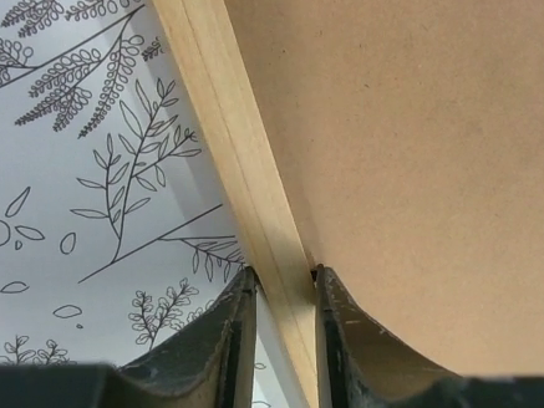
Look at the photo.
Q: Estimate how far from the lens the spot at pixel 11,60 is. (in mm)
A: 113
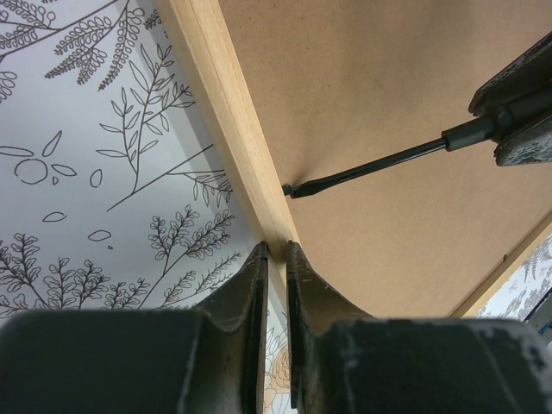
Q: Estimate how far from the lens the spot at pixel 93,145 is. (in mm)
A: 110
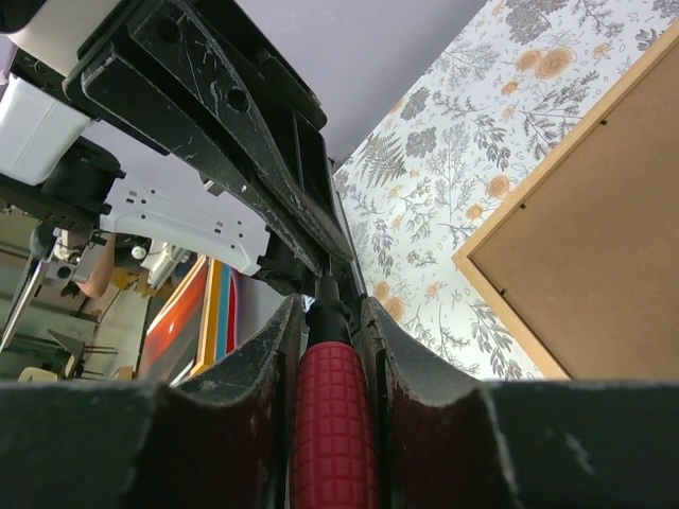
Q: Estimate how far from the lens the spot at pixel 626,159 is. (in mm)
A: 368
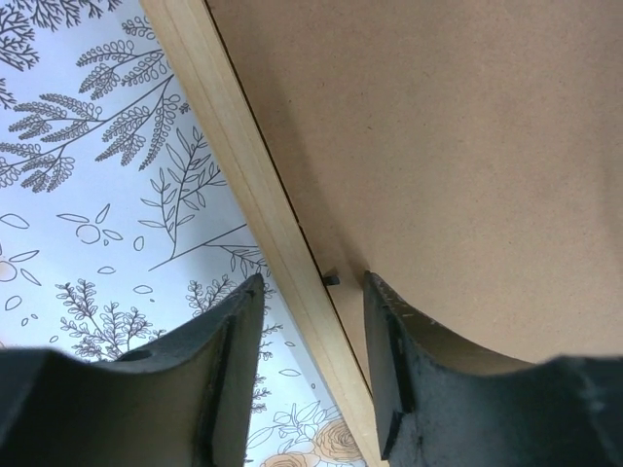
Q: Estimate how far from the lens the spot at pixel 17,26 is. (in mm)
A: 109
